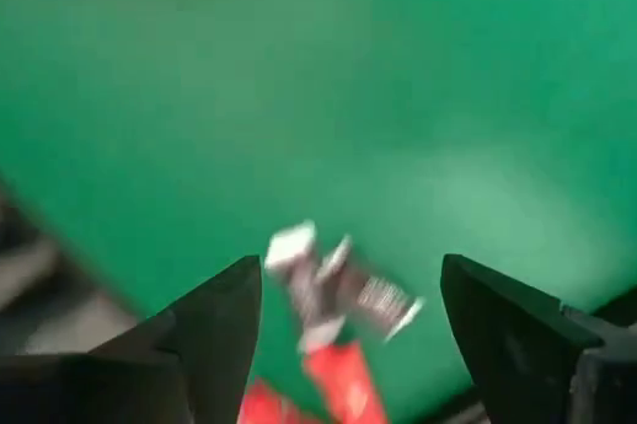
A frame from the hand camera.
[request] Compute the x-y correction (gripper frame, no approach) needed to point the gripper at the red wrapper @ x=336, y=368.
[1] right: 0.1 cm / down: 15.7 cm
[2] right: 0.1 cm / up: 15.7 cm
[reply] [1]
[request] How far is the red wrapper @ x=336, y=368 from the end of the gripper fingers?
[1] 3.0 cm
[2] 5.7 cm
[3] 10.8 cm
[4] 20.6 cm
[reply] [4]
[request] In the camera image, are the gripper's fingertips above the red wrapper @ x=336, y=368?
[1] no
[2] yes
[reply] [2]
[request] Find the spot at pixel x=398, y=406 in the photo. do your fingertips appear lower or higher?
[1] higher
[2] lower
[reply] [1]
